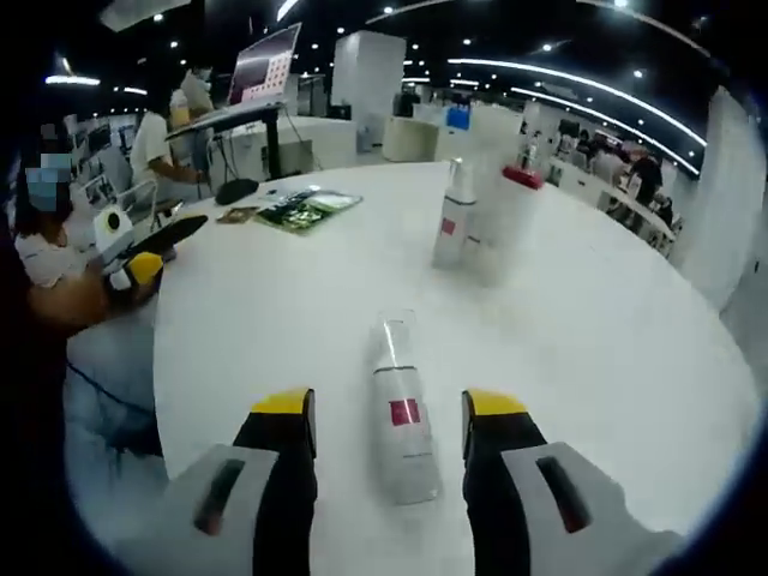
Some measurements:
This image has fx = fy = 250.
width of the white bottle at (460, 201)? Measure in cm. Reply in plain English.

About 3.6 centimetres across.

